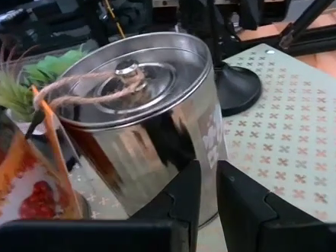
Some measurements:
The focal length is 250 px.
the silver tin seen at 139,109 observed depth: 0.099m
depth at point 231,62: 0.266m
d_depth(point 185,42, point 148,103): 0.024m
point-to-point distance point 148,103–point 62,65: 0.262m
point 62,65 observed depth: 0.322m
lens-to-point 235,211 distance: 0.074m
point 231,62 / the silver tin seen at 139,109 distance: 0.195m
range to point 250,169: 0.161m
